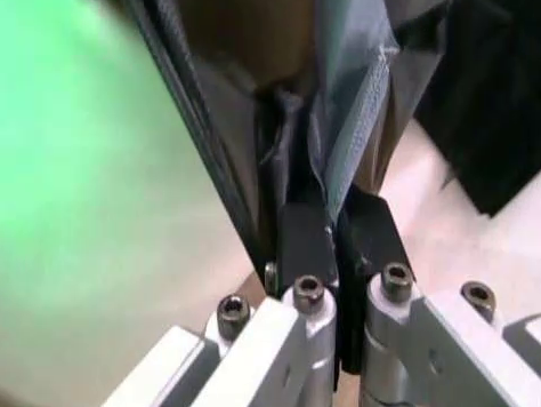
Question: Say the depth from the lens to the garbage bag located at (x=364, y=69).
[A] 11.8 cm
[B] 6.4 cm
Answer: A

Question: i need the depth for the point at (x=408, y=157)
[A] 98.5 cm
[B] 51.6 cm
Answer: B

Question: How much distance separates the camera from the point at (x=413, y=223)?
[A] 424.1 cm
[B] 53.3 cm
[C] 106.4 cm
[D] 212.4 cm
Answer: B

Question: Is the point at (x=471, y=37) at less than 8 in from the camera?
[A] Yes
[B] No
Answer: B

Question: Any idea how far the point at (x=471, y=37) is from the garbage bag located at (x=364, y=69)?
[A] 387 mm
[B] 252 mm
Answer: A

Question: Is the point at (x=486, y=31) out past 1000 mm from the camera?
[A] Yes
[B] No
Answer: B

